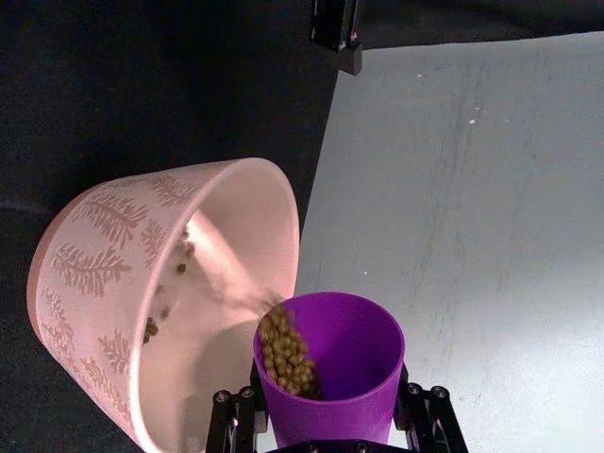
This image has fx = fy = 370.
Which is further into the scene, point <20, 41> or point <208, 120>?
Point <208, 120>.
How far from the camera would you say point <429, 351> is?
Around 66.6 centimetres.
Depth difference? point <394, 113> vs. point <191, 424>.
Around 57.4 centimetres.
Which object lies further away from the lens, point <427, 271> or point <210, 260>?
Point <427, 271>.
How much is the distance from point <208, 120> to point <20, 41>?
Around 11.9 centimetres.
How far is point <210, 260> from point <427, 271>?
Around 54.0 centimetres.
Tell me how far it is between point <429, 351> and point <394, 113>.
Around 46.2 centimetres.
